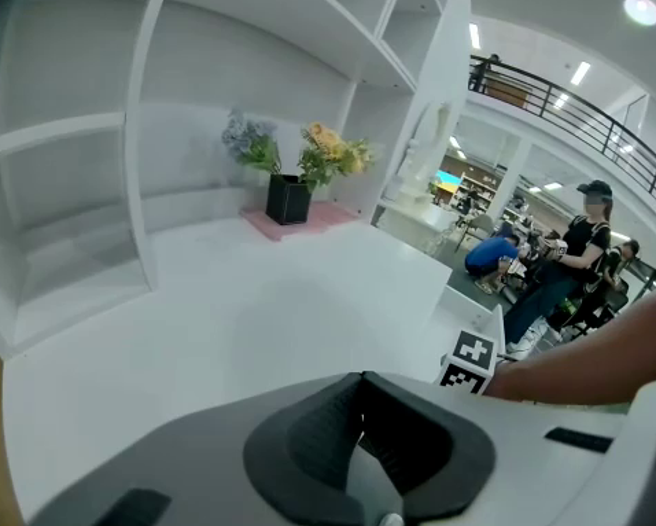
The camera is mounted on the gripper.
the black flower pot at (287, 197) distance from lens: 21.1 inches.
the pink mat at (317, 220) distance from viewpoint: 26.8 inches.
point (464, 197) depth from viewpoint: 141.1 inches.
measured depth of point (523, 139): 94.4 inches.
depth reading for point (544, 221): 115.4 inches.
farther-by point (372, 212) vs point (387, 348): 19.3 inches.
